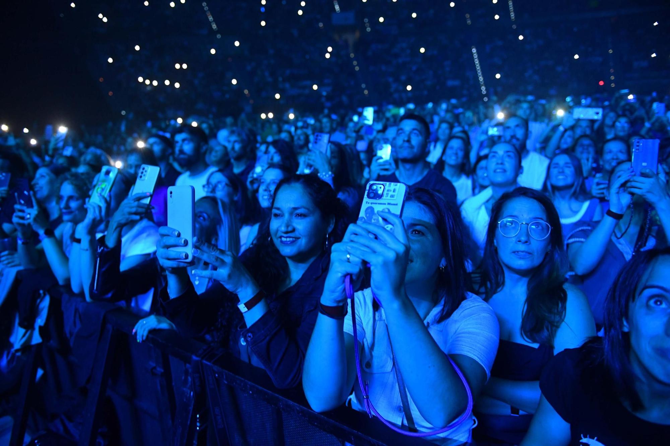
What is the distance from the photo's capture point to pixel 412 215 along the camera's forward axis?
142 cm

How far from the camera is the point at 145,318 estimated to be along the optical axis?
6.15ft

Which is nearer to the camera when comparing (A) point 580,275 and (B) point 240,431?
(B) point 240,431

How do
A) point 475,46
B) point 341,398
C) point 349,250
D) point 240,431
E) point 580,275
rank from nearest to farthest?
point 349,250
point 341,398
point 240,431
point 580,275
point 475,46

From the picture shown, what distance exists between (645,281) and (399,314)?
2.11ft

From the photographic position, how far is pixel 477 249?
282 cm

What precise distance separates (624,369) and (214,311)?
167 cm

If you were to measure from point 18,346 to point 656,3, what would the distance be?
16.0m

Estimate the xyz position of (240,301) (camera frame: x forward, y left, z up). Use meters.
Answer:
(1.45, 0.34, -0.28)

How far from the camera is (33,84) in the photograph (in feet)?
41.4

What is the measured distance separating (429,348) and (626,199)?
188 cm

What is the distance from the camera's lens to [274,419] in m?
1.33

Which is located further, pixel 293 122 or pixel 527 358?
pixel 293 122

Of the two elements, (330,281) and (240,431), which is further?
(240,431)

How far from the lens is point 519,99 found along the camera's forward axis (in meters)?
8.93

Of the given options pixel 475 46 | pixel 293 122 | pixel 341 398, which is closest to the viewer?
pixel 341 398

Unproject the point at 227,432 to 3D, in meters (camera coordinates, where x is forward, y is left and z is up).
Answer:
(1.56, 0.41, -0.80)

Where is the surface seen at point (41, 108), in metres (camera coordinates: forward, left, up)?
(13.04, 9.38, 3.65)

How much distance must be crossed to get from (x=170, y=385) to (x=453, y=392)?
1322 millimetres

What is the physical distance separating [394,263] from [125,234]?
242cm

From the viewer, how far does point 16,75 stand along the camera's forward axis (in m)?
12.0

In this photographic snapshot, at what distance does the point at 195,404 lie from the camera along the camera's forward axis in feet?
5.03

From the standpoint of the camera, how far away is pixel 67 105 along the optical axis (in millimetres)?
14070
